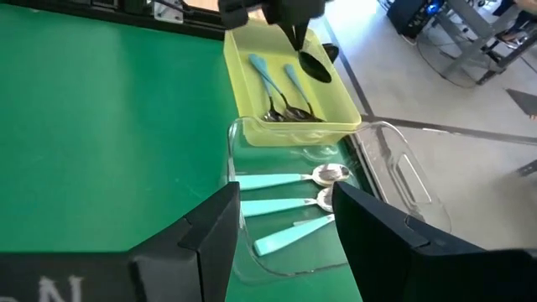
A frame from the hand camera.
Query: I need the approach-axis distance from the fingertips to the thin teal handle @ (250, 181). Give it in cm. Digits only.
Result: 23.7
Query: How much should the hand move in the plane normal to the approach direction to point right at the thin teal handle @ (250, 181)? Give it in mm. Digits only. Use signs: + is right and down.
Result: (-33, 117)
